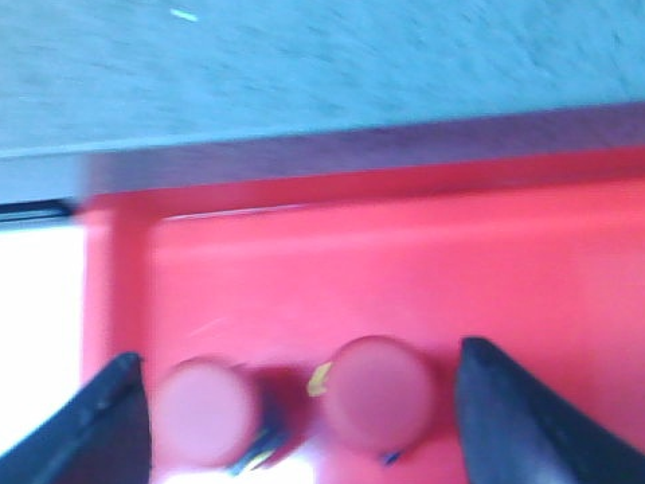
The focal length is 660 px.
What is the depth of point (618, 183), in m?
0.30
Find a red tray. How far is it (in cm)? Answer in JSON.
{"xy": [586, 258], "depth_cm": 29.3}
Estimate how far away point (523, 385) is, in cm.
9.6
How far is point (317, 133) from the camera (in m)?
0.23
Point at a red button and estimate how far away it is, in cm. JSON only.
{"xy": [380, 382], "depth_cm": 21.4}
